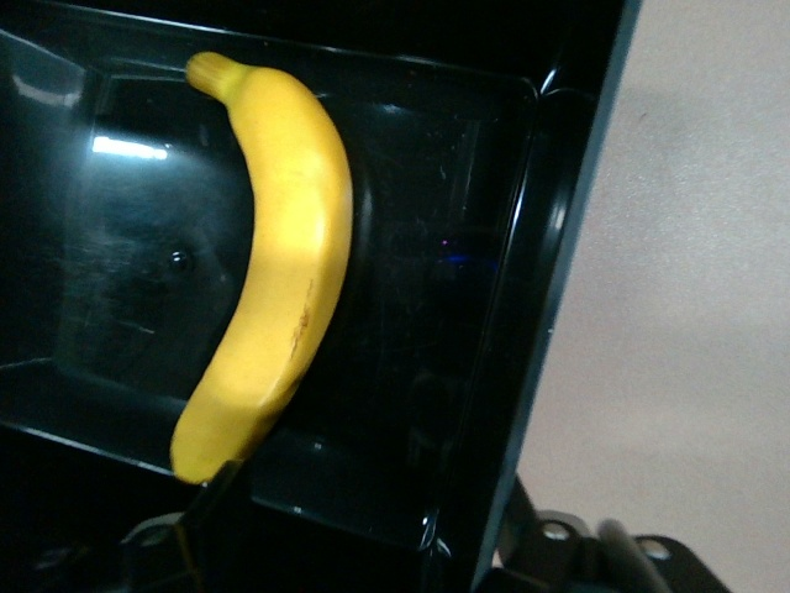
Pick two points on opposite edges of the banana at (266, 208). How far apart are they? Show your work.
True size ≈ 14.6 cm
Opposite edges: (256, 446), (272, 69)
Size in pixels = sqrt((272 - 256)^2 + (446 - 69)^2) = 377 px
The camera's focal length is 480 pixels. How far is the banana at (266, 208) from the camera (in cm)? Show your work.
Depth = focal length * true size / size in pixels = 480 * 14.6 / 377 = 18.6 cm
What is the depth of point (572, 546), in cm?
10.2
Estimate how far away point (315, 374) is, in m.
0.224
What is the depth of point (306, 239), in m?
0.175
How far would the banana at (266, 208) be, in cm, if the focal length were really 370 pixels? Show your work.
Depth = focal length * true size / size in pixels = 370 * 14.6 / 377 = 14.3 cm
